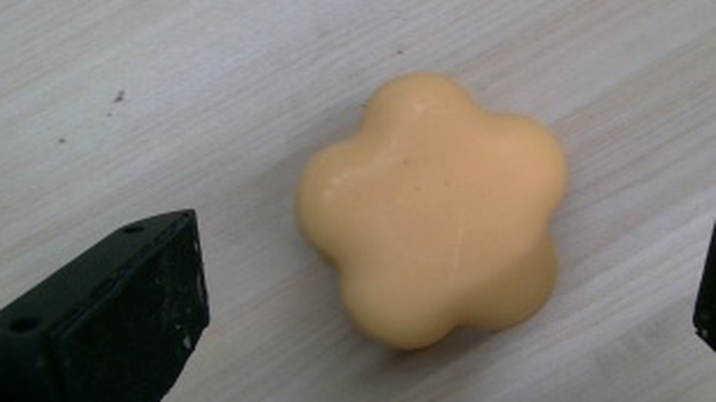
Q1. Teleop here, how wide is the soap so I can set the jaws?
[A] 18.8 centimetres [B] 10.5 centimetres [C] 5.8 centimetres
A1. C

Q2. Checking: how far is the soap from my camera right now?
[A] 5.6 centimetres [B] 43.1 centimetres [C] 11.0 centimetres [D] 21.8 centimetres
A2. C

